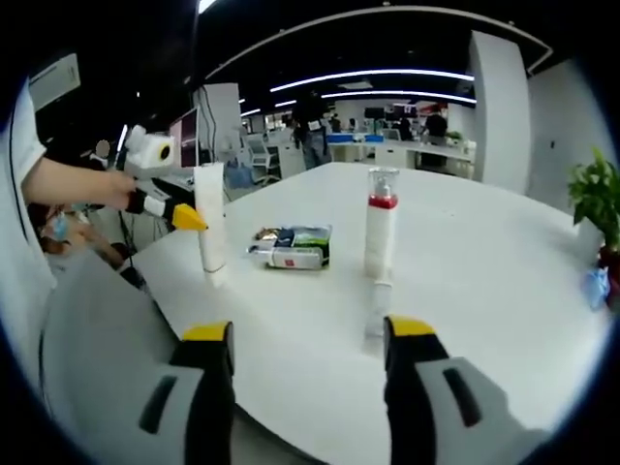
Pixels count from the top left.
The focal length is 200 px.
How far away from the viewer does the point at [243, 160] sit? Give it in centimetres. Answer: 356.5 centimetres
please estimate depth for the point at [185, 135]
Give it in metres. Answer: 0.597 metres
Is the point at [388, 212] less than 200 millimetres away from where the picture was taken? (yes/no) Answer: No
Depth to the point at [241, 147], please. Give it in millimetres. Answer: 3548 millimetres
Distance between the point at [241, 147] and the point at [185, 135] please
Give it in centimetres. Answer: 331.5 centimetres
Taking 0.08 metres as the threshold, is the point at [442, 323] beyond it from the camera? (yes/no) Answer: Yes
